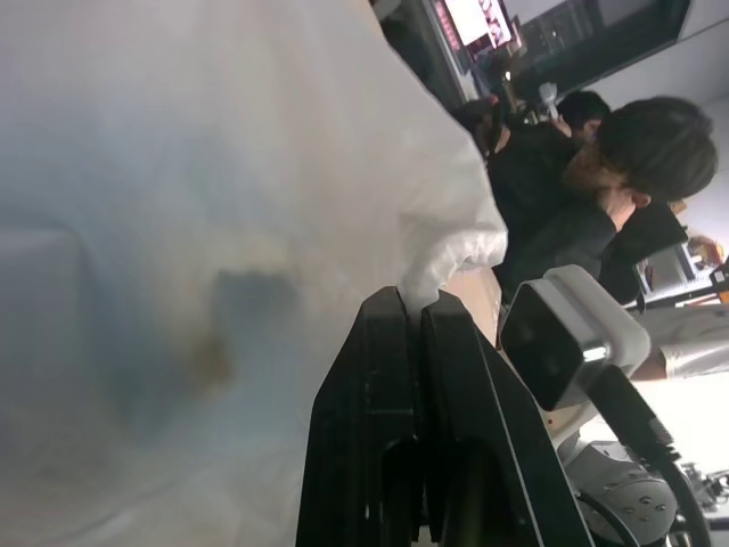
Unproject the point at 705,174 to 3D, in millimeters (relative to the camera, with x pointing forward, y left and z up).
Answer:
(884, -674, 200)

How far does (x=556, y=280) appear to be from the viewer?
167mm

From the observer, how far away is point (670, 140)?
0.870 metres

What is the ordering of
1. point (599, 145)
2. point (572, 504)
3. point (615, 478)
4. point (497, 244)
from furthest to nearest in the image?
point (599, 145) > point (615, 478) > point (497, 244) > point (572, 504)

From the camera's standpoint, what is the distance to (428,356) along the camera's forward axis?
2.73 inches

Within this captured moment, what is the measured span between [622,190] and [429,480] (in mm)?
1020

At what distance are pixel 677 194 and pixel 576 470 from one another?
90.3 centimetres

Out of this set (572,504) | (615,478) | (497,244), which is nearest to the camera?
(572,504)

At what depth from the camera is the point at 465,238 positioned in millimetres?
89

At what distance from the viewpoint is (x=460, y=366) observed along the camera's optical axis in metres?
0.066

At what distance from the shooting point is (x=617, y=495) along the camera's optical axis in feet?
0.705

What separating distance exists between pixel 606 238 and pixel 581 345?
90.4 centimetres

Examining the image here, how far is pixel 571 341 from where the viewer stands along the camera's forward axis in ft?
0.489

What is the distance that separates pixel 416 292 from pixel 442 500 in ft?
0.116

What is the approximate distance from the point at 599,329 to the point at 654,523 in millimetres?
140

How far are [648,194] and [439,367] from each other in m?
1.027

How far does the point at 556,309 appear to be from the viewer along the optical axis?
15.7 centimetres

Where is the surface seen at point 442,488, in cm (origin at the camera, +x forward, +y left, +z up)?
(6.1, -1.0, -2.9)

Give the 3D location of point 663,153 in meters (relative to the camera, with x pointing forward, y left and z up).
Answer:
(0.873, -0.583, 0.240)

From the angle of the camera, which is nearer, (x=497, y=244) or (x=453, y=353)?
(x=453, y=353)

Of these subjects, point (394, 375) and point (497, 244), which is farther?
point (497, 244)

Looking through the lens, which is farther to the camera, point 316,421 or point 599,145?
point 599,145

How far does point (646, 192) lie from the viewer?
0.905m
